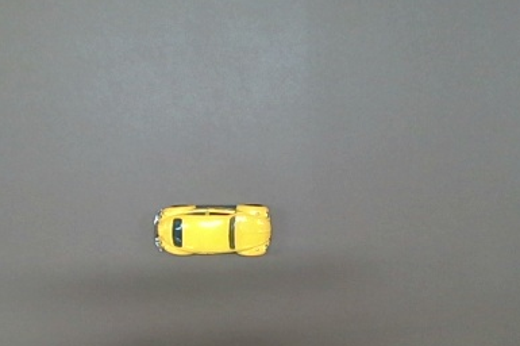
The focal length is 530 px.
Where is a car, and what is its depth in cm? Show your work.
Position in the image: (185, 229)
Edges: (154, 230), (270, 230)
Size in the image = 270 - 154 = 116 px
True size: about 10.8 cm
Distance from the camera = focal length * true size / size in the image = 530 * 10.8 / 116 = 49.3 cm
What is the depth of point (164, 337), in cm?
52.8
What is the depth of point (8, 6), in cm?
47.8
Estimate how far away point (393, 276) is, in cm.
51.3
